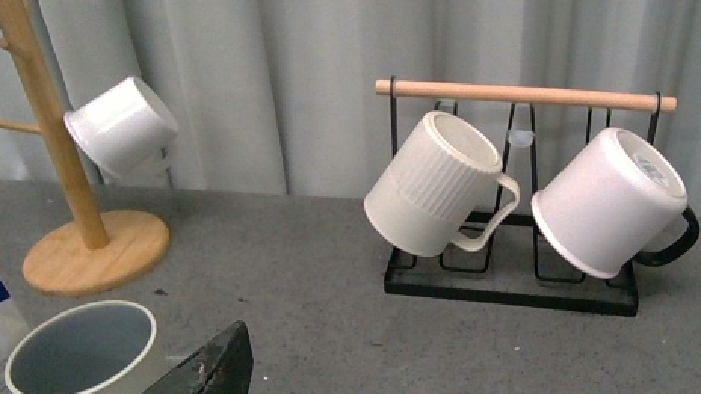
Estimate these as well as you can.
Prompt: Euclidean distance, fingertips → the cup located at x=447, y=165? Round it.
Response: 36 centimeters

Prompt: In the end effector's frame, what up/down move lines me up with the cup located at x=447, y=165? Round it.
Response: 14 centimeters down

